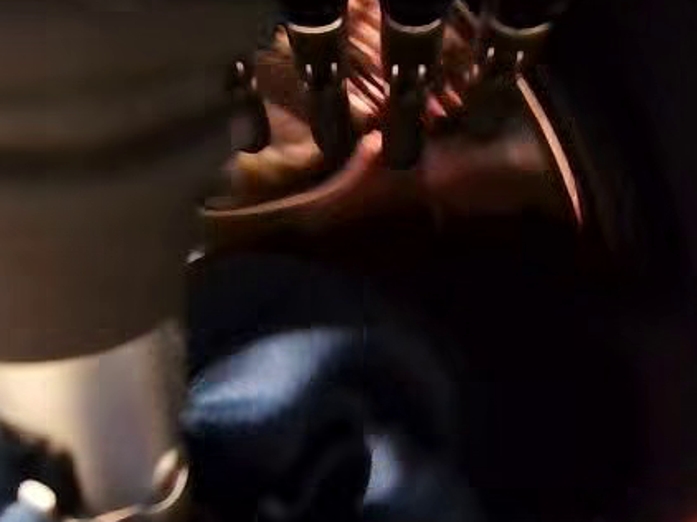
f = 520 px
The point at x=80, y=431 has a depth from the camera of 75 mm.
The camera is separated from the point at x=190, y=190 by 68 mm.
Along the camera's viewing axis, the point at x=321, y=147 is 164 mm out.
